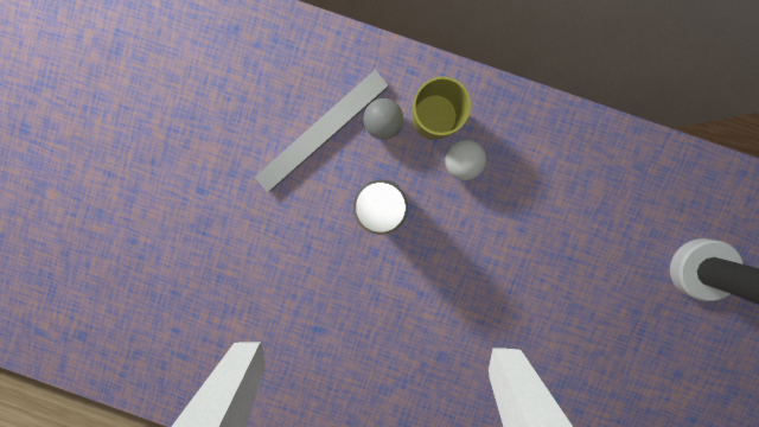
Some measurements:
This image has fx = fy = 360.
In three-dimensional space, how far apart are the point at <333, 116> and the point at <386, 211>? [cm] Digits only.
18.6
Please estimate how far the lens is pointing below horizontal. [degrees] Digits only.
84
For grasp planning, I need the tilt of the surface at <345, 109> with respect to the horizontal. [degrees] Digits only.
0
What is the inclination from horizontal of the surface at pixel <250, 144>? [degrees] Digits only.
0
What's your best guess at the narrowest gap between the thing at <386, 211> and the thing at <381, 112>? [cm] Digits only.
5.7
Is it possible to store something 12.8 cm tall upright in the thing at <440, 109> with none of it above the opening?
no
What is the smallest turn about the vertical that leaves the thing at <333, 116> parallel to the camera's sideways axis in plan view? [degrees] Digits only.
40
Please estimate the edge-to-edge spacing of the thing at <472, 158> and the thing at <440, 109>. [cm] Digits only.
1.4
